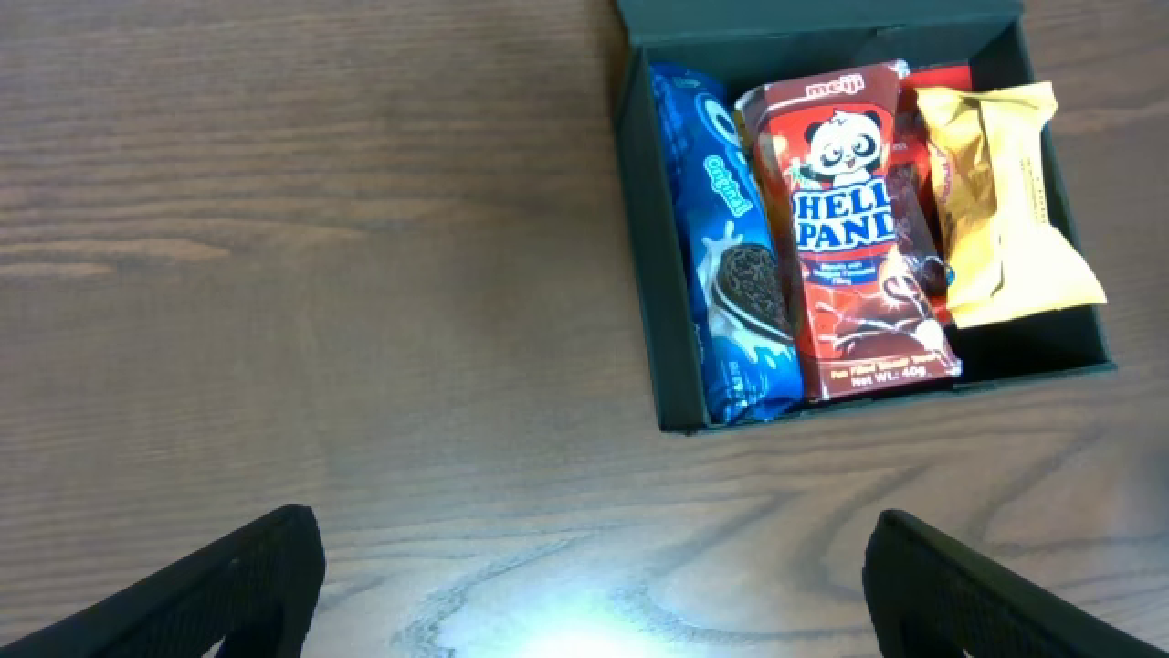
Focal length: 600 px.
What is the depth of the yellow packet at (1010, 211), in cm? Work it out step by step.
Physical size: about 10.5 cm
Edges: (988, 92), (1029, 313)
Size in pixels = sqrt((1029 - 988)^2 + (313 - 92)^2) = 225 px
Distance = focal length * physical size / size in pixels = 600 * 10.5 / 225 = 28.0 cm
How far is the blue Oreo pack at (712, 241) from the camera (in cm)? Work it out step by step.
Physical size: about 3.8 cm
Edges: (681, 247), (770, 232)
Size in pixels = sqrt((770 - 681)^2 + (247 - 232)^2) = 90 px
Distance = focal length * physical size / size in pixels = 600 * 3.8 / 90 = 25.3 cm
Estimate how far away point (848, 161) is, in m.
0.246
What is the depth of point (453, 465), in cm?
31.5
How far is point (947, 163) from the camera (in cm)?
28.9
